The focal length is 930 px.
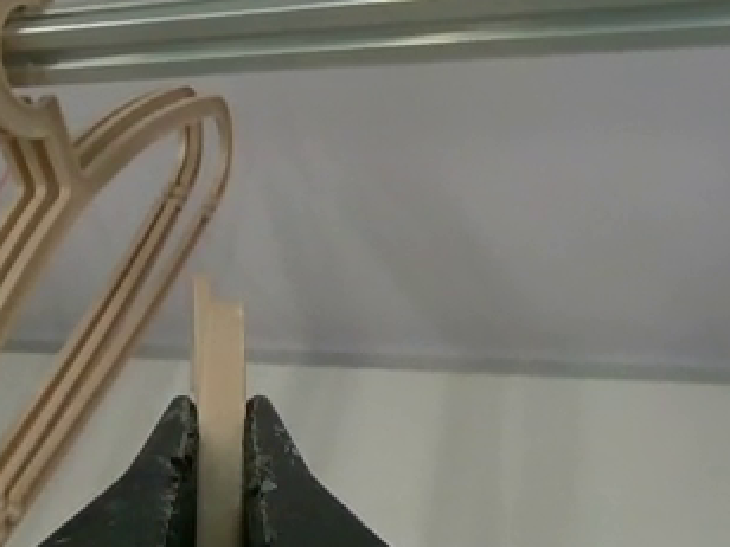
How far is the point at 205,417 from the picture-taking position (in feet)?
0.415

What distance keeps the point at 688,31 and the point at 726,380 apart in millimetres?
568

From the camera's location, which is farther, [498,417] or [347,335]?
[347,335]

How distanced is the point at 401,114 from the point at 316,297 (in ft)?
0.744

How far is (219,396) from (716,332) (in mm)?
808

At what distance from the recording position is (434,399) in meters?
0.886

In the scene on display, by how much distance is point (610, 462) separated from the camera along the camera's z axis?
803 mm

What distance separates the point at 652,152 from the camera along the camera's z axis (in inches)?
30.03

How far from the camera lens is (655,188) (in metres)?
0.783

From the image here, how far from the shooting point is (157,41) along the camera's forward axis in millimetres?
417

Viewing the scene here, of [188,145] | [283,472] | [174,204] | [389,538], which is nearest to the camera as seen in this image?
[283,472]

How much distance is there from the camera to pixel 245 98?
789 mm

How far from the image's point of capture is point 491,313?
0.898 meters

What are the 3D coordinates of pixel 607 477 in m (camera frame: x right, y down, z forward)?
(0.197, 0.168, 0.793)

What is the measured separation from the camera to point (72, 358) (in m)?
0.541

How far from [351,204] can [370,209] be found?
0.017 metres

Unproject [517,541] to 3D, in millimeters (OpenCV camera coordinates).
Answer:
(119, 213, 754)

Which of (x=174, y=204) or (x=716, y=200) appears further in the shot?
(x=716, y=200)

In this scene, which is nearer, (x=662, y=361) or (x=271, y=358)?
(x=662, y=361)

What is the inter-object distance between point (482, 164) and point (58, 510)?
0.492 meters

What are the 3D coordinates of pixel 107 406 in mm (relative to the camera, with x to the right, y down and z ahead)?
(-264, 137, 930)

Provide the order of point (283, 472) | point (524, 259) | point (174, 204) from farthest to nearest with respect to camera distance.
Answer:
point (524, 259) > point (174, 204) > point (283, 472)

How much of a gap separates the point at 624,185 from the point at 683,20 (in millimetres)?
426
